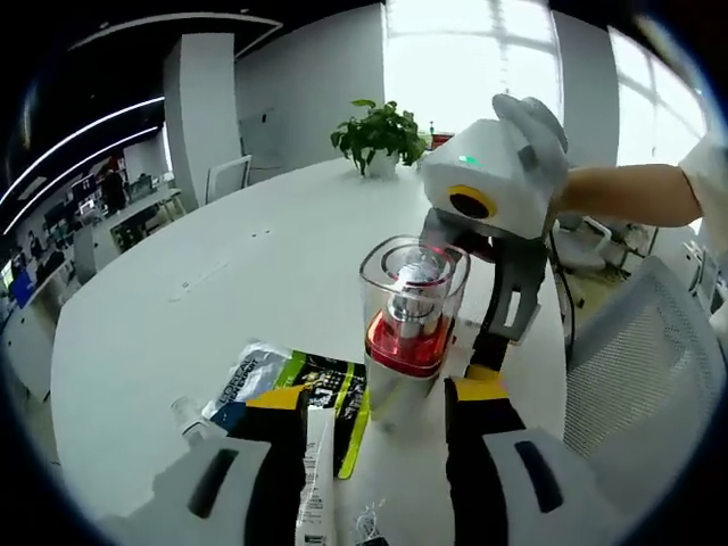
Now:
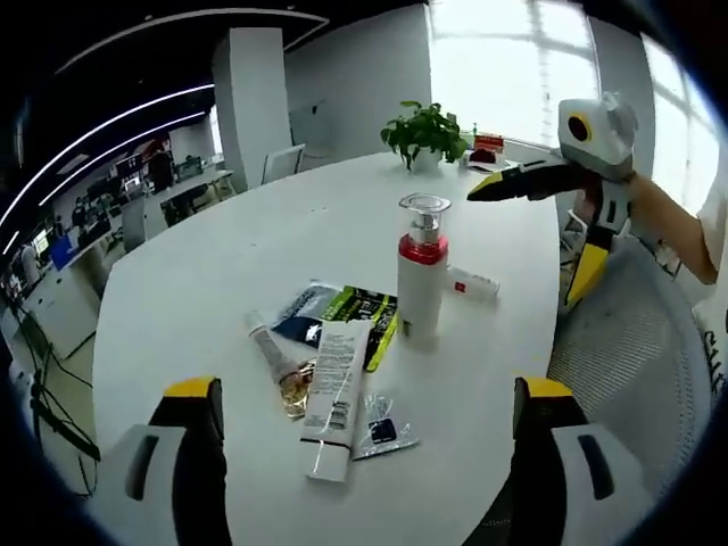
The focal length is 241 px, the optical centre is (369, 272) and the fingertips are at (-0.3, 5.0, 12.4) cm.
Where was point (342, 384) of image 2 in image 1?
[311, 514]
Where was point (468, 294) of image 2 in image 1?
[460, 346]
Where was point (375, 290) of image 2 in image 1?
[334, 357]
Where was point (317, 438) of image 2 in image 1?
out of view
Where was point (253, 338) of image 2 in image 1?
[186, 439]
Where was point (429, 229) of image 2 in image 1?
[418, 319]
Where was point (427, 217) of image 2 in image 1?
[419, 304]
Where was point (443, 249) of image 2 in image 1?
[438, 354]
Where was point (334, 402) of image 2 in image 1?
[306, 536]
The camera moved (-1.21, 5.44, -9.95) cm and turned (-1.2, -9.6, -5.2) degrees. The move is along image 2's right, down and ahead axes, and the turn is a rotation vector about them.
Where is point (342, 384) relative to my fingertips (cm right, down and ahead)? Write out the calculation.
Same point in image 1: (311, 514)
Lens distortion: too large to triangulate
Depth by eye ≈ 20.4 cm
Right of the camera ≈ -2.5 cm
Down from the camera ≈ 10.4 cm
From the fingertips = (right, down, depth) - fingertips = (-2.5, 10.4, 20.4) - (-0.3, 5.0, 12.4) = (-2.2, 5.4, 8.0) cm
Between the fingers? no
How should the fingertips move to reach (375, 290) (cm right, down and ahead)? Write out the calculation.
Same point in image 1: (334, 357)
Lens distortion: small
Corrected for the turn = (334, 357) rotated by (1.2, 9.6, 5.2) degrees = (368, 349)
Disparity in y = 349 - 290 = 59 px
Pixels from centre = 349 - 272 = 77 px
Depth = (focal length × move down - pixels from centre × move ahead) / disparity = (241 × 5.44 - 77 × (-9.95)) / 59 = (1311.04 - (-766.15)) / 59 = 2077.19 / 59 = 35.2 cm
Right of the camera = (x - centre x) × depth / focal length = (375 - 369) × 35.2 / 241 = 0.9 cm
Down from the camera = (y - centre y) × depth / focal length = (290 - 272) × 35.2 / 241 = 2.6 cm
From the fingertips = (right, down, depth) - fingertips = (0.9, 2.6, 35.2) - (-0.3, 5.0, 12.4) = (1.2, -2.4, 22.8) cm
Between the fingers? no
